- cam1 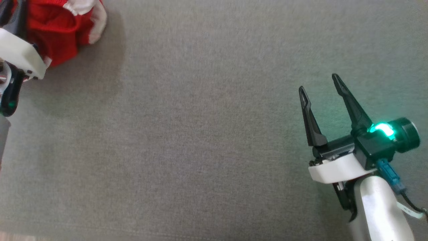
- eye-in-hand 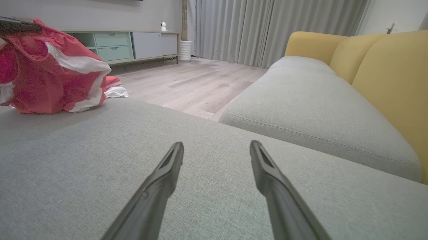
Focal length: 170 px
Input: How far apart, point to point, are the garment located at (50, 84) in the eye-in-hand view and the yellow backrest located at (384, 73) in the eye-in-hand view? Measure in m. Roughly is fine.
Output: roughly 1.2 m
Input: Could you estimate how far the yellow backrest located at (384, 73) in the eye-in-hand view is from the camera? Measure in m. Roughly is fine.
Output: 0.8 m from the camera.
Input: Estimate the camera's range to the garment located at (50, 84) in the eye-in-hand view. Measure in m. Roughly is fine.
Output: I'd say 0.3 m.
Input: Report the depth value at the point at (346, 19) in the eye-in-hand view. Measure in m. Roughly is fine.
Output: 2.5 m, roughly.
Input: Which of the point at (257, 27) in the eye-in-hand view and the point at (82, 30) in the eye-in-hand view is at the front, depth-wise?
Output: Pretty sure it's the point at (82, 30) in the eye-in-hand view.
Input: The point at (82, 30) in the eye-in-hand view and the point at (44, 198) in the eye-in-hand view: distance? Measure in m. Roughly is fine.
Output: Just about 2.1 m.
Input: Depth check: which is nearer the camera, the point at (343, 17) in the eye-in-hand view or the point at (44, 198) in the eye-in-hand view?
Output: The point at (44, 198) in the eye-in-hand view, by the look of it.
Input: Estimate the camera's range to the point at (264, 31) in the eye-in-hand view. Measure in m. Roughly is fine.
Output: Approximately 3.1 m.
